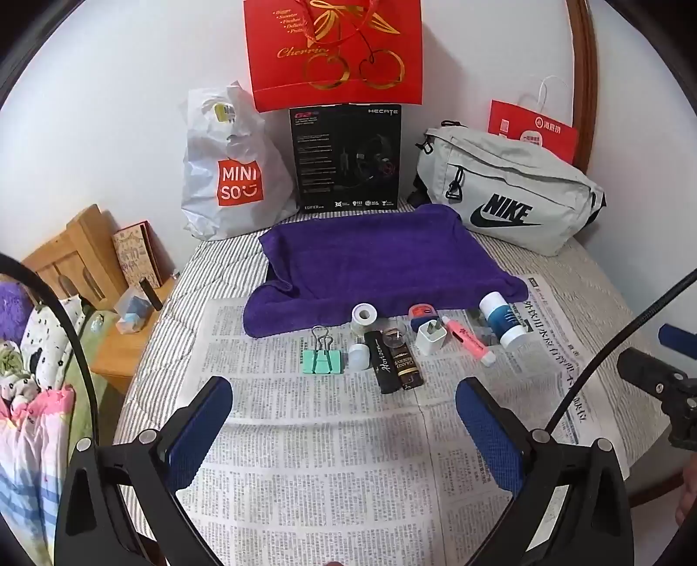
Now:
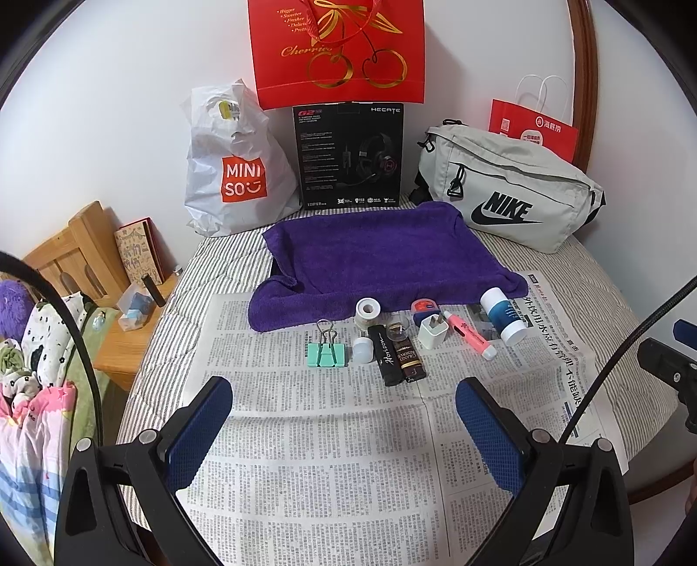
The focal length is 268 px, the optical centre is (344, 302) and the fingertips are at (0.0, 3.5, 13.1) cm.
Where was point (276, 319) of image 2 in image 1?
[272, 325]
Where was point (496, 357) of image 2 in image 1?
[495, 363]
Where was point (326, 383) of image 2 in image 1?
[321, 391]
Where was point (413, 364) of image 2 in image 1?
[410, 371]
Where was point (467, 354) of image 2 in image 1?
[466, 360]
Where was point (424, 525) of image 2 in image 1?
[420, 535]
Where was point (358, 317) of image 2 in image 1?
[354, 323]
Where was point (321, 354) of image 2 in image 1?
[316, 360]
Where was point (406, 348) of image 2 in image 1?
[403, 355]
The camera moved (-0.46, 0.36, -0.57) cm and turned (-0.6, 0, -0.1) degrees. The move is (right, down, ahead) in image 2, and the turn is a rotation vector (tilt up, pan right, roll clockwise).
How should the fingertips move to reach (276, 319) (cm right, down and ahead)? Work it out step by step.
In image 1: (272, 325)
Lens distortion: small
Corrected for the turn = (272, 325) rotated by (0.6, 0, 0.1) degrees = (272, 322)
Shift in x = 272 - 276 = -4 px, too small to triangulate
Depth by eye ≈ 32.6 cm
Right of the camera = (x - centre x) * depth / focal length = (276 - 344) * 32.6 / 268 = -8.3 cm
Down from the camera = (y - centre y) * depth / focal length = (319 - 302) * 32.6 / 268 = 2.1 cm
Offset = (right, down, depth) - fingertips = (-8.3, 2.1, 32.6) - (0.0, 3.5, 13.1) = (-8.3, -1.4, 19.5) cm
Is that point where the fingertips would close? no
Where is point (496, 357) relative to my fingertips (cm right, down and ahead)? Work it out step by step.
In image 1: (495, 363)
Lens distortion: too large to triangulate
Depth by eye ≈ 28.3 cm
Right of the camera ≈ 18.4 cm
Down from the camera ≈ 6.6 cm
Offset = (right, down, depth) - fingertips = (18.4, 6.6, 28.3) - (0.0, 3.5, 13.1) = (18.4, 3.1, 15.2) cm
Is that point where the fingertips would close? no
